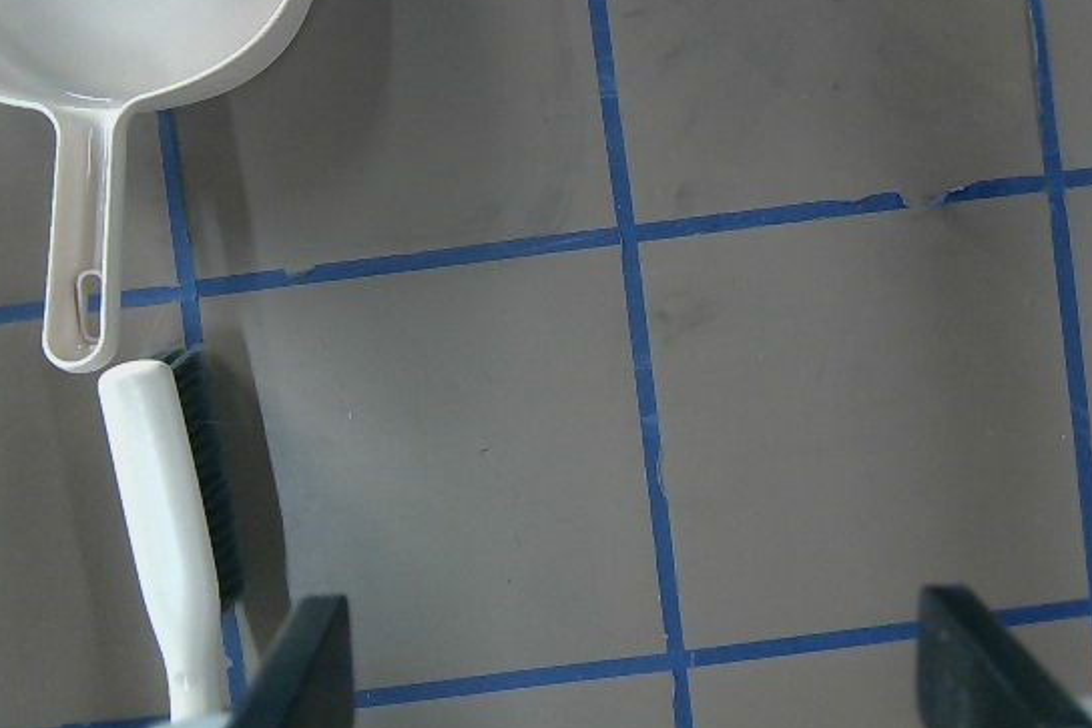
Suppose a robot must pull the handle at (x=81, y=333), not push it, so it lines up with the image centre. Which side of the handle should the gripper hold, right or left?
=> Right.
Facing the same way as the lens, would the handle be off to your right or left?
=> Left.
